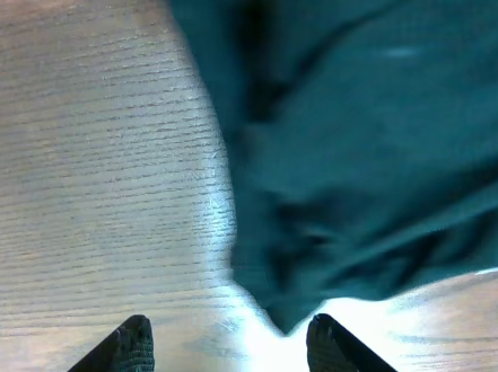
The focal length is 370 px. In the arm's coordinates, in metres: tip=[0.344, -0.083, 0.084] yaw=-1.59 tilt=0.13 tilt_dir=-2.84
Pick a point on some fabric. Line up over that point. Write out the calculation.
Fabric: at (402, 106)
Going straight down, the gripper lands at: (221, 165)
Gap right in the image ≈ 0.078 m
Gap up in the image ≈ 0.031 m
Image right, in the arm's axes = (cos(yaw), sin(yaw)) = (cos(-1.59), sin(-1.59)) = (-0.019, -1.000)
Image up, in the arm's axes = (-sin(yaw), cos(yaw)) = (1.000, -0.019)
Move = gap right * image right + gap up * image up = 0.078 * (-0.019, -1.000) + 0.031 * (1.000, -0.019) = (0.030, -0.079) m
Target = tip + move = (0.344, -0.083) + (0.030, -0.079) = (0.374, -0.162) m
Distance to move = sqrt(0.030^2 + (-0.079)^2) = 0.085 m
Lined up already (within 0.02 m)? 0.085 >= 0.02, so no
